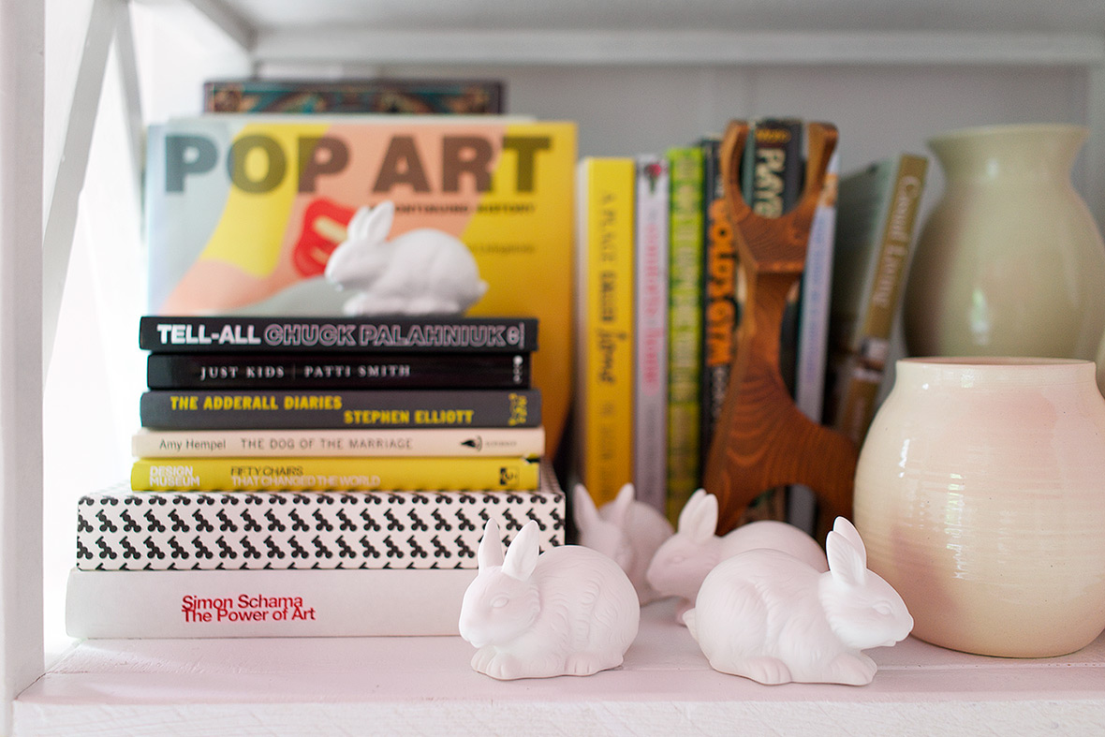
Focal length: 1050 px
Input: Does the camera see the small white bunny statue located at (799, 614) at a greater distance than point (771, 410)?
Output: No
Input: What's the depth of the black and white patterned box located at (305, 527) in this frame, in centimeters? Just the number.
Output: 54.2
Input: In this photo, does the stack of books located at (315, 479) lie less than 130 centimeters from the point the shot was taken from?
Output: Yes
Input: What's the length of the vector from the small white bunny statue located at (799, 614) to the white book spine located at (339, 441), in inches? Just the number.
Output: 9.9
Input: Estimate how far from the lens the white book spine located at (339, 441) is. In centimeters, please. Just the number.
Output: 56.1
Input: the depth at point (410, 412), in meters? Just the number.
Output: 0.565
